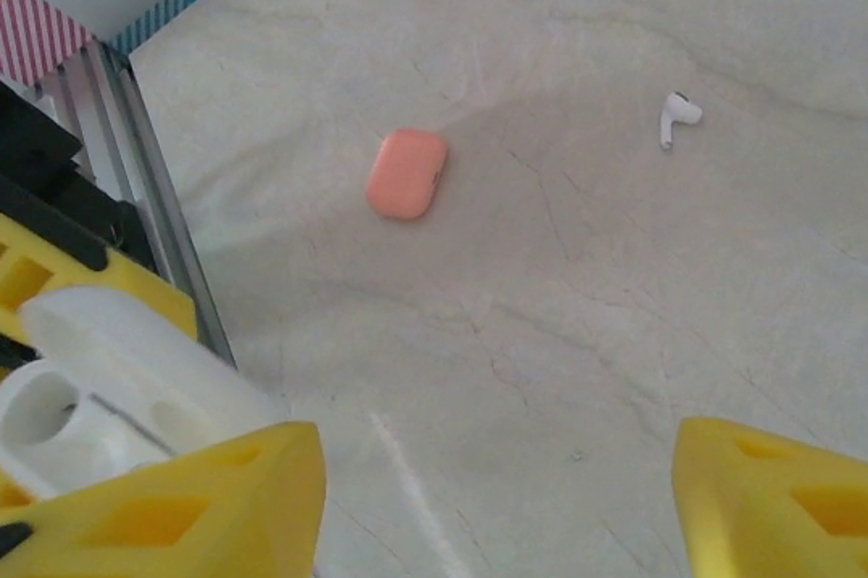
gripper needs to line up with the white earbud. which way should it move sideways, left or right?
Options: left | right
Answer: right
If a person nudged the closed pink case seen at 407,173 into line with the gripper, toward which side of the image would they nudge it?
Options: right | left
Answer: right
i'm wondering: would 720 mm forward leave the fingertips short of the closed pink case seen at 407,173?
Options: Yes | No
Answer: No
